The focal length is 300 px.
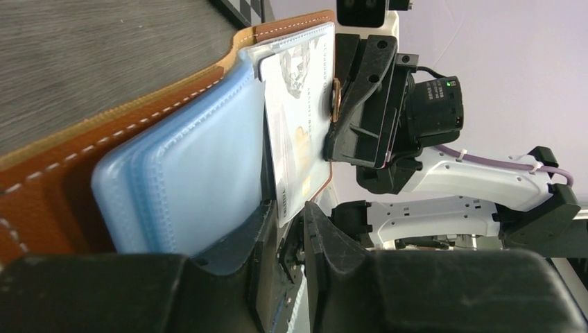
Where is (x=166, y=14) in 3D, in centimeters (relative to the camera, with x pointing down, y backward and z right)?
(-17.3, -33.6, -14.4)

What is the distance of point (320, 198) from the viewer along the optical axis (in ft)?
2.510

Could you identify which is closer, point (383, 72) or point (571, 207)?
point (383, 72)

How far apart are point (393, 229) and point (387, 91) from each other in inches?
12.91

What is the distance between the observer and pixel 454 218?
0.462 metres

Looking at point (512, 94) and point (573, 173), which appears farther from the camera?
point (573, 173)

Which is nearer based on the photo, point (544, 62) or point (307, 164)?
point (307, 164)

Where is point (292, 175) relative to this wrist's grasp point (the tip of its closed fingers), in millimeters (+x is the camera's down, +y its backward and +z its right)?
(-14, -2, 2)

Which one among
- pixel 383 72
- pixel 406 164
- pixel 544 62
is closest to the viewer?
pixel 383 72

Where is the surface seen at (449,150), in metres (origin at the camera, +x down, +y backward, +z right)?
(-0.021, -0.377, 0.197)

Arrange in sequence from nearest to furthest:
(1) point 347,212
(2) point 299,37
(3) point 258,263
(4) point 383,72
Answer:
(3) point 258,263
(2) point 299,37
(4) point 383,72
(1) point 347,212

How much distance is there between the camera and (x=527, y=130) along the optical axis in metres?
0.678

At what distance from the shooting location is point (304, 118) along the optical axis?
147 millimetres

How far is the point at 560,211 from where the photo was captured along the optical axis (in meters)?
0.367

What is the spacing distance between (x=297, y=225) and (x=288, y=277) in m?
0.099

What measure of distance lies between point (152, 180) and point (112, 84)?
23.1 cm

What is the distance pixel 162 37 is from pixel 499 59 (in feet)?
2.136

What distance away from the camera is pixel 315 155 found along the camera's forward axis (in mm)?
172

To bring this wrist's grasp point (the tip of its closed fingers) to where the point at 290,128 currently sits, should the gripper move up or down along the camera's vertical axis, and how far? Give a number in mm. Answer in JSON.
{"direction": "up", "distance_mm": 36}

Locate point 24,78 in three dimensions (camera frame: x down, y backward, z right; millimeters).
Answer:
(-60, -200, -182)

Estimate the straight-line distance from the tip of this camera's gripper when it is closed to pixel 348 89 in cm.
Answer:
10.3

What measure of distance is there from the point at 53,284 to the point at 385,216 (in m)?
0.519

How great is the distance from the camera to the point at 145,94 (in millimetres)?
293

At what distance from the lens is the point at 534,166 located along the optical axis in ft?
1.248

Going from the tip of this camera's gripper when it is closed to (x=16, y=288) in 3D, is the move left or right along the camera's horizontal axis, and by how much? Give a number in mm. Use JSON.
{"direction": "left", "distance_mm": 26}

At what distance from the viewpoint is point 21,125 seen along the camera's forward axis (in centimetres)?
19.5

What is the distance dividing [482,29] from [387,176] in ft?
1.549
